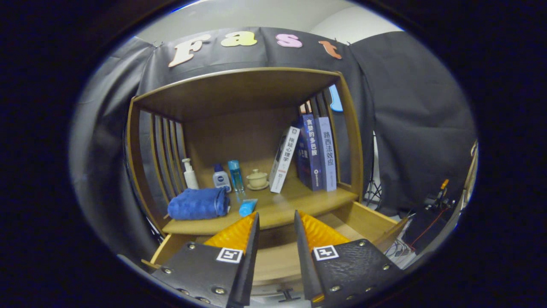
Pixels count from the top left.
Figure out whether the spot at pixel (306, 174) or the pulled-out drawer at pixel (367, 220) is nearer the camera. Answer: The nearer one is the pulled-out drawer at pixel (367, 220).
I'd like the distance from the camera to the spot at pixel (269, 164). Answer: It's about 24.2 inches away.
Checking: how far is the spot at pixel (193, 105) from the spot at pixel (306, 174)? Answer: About 18.3 inches, straight-line.
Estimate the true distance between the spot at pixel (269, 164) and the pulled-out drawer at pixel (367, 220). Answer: Straight line: 18.2 inches.
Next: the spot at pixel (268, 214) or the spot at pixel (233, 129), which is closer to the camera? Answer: The spot at pixel (268, 214) is nearer the lens.
